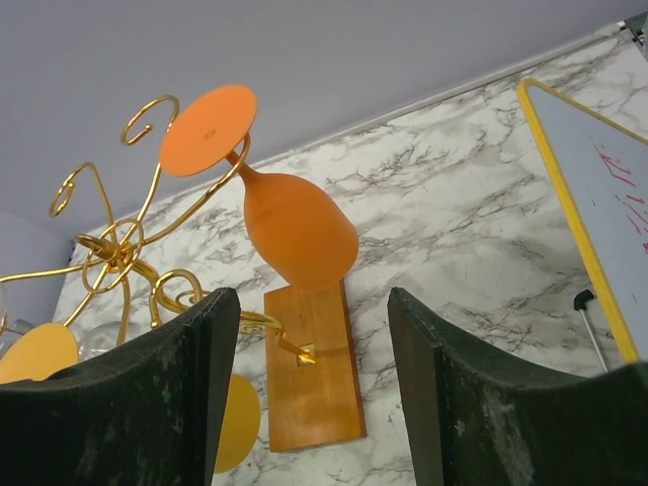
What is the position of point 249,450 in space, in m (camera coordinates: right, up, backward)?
(-0.063, -0.165, -0.318)

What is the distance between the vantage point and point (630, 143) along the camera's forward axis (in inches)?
13.29

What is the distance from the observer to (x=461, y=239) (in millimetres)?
513

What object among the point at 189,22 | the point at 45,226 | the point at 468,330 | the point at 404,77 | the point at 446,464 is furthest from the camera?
the point at 45,226

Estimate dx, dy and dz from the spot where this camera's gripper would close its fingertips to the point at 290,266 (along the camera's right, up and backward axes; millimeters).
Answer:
(-24, 3, -172)

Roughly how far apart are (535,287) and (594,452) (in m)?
0.462

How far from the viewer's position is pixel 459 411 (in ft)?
0.227

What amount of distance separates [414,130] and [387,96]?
80mm

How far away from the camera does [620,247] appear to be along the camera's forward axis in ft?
0.766

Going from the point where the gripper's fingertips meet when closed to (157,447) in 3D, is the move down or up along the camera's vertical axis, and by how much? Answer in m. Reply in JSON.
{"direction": "down", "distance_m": 0.020}

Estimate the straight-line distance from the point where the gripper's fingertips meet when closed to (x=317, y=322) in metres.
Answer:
0.386

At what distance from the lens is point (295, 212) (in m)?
0.295

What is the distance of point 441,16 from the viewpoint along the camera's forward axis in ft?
1.792

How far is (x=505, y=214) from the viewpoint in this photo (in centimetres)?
50.2

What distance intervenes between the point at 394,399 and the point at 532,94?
13.64 inches

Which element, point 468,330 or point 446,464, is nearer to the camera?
point 446,464

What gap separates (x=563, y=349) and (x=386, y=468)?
228 millimetres

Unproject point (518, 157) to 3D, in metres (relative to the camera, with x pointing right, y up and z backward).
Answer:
(0.258, 0.119, -0.530)

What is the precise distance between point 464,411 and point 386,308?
0.456 m

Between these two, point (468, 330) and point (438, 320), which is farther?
point (468, 330)

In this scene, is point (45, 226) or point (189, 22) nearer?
point (189, 22)

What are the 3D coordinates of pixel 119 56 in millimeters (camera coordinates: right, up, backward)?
(-297, 272, -563)

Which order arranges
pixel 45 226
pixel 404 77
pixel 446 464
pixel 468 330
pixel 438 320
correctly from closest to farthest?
1. pixel 446 464
2. pixel 438 320
3. pixel 468 330
4. pixel 404 77
5. pixel 45 226

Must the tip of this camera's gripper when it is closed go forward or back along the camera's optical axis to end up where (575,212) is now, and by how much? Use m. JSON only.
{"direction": "forward", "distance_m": 0.078}

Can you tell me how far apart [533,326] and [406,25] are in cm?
43.3

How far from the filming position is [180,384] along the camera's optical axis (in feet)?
0.296

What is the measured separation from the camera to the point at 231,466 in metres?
0.312
